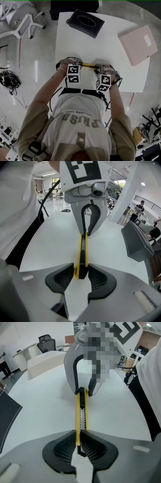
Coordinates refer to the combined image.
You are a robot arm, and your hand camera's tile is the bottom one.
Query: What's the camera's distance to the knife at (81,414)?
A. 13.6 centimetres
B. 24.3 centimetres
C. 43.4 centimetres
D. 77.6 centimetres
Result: A
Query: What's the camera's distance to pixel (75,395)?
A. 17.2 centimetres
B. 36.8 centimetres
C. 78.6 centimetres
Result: A
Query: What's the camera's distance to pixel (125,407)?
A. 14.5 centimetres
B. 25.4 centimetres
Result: A
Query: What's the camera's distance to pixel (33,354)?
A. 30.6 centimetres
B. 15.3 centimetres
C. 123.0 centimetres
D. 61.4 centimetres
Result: C
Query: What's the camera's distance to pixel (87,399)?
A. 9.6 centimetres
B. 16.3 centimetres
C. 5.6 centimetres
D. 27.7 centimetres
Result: B
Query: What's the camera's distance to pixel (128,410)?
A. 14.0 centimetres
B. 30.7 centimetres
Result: A
